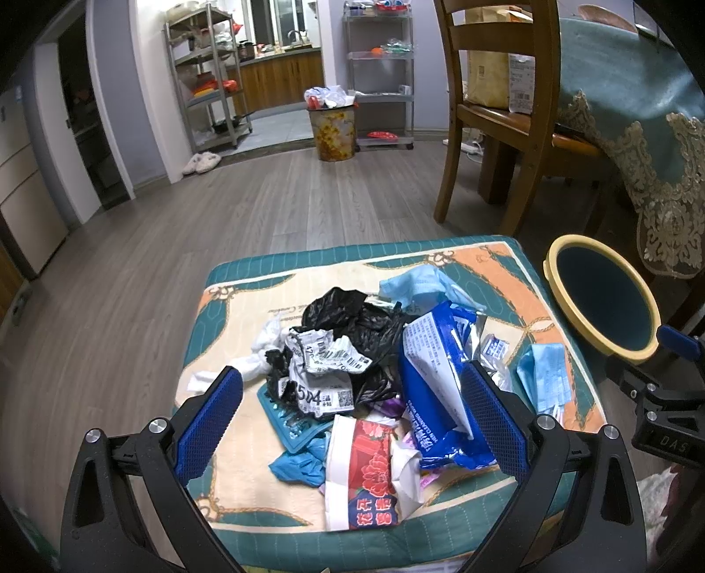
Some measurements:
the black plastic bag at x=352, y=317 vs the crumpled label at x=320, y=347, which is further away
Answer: The farther one is the black plastic bag.
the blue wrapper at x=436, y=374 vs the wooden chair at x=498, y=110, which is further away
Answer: The farther one is the wooden chair.
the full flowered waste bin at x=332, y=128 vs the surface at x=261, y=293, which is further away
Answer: The farther one is the full flowered waste bin at x=332, y=128.
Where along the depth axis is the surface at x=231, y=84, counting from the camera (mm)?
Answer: Maybe 1459 millimetres.
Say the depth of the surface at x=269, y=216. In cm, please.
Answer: Around 95.3 centimetres.
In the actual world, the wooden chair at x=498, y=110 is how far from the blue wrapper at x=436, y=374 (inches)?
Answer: I'd say 24.1 inches.
